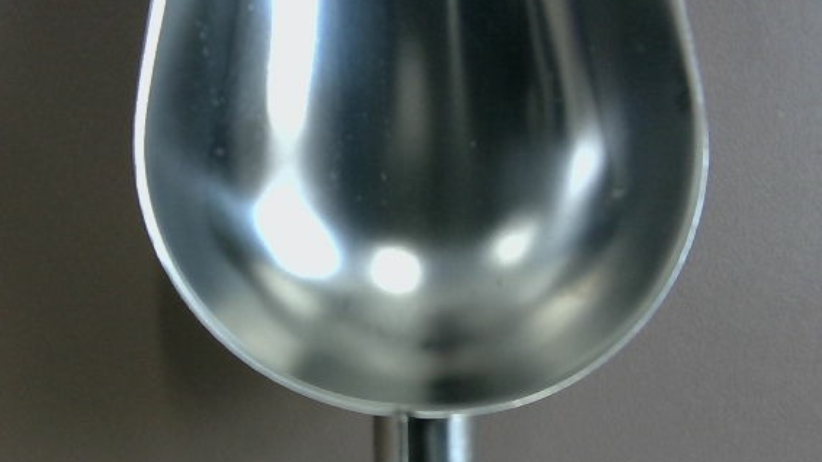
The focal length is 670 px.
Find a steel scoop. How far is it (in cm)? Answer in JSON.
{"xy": [420, 137], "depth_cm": 13.5}
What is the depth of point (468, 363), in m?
0.124
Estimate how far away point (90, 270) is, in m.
0.161
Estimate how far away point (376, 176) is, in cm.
13.4
